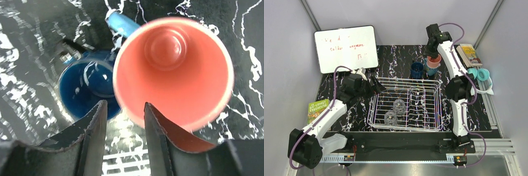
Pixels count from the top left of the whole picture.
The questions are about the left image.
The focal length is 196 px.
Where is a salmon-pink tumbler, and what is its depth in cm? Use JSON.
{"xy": [172, 72], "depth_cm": 25.1}
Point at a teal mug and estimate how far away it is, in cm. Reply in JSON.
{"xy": [85, 89], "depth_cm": 31.1}
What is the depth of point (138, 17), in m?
0.286
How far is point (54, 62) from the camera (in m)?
0.329
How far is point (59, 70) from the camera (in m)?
0.332
